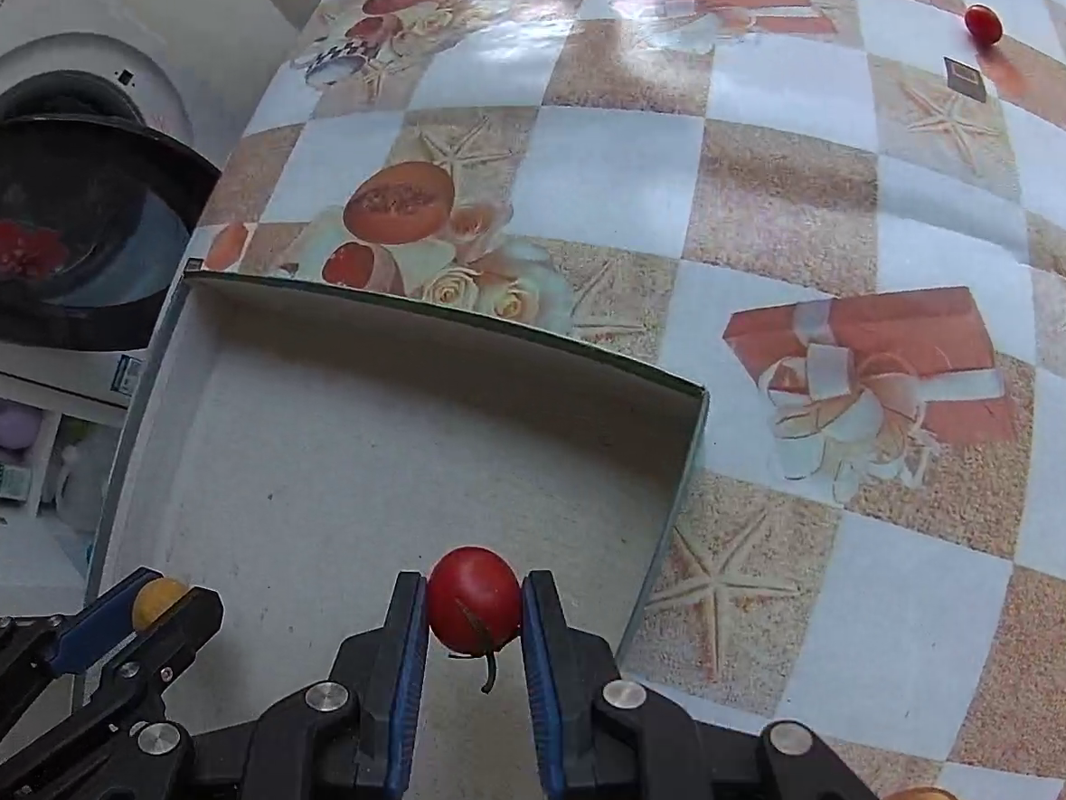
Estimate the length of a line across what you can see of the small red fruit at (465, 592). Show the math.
Actual size ≈ 2.3 cm
Opposite edges: (439, 562), (508, 642)
Size in pixels = √((508 - 439)² + (642 - 562)²) = 106 px
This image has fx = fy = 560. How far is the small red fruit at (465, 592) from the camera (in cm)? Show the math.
Distance from the camera = focal length · actual size / size in pixels = 560 · 2.3 / 106 = 12.2 cm
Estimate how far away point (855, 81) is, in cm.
14.3
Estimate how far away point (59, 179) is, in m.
0.379
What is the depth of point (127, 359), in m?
0.810
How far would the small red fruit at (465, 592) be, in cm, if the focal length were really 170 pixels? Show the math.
Distance from the camera = focal length · actual size / size in pixels = 170 · 2.3 / 106 = 3.7 cm
